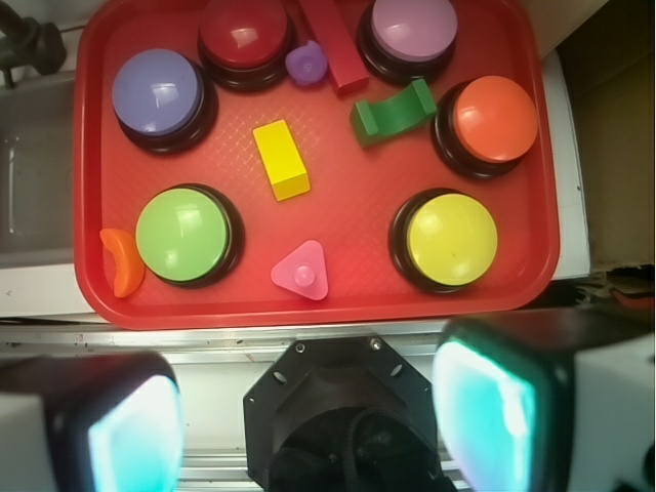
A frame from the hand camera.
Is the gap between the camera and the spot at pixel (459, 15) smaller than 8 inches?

no

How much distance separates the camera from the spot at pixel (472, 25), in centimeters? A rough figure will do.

30

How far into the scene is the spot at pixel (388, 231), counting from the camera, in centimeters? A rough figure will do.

28

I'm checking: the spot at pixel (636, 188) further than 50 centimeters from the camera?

no

